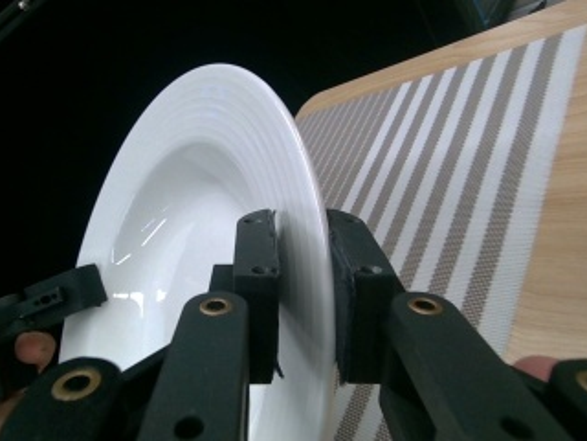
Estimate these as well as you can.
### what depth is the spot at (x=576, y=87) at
roughly 26.7 cm

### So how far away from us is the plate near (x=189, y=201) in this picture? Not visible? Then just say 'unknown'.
roughly 19.8 cm

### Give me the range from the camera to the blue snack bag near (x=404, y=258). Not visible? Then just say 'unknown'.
unknown

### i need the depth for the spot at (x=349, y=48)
roughly 126.0 cm

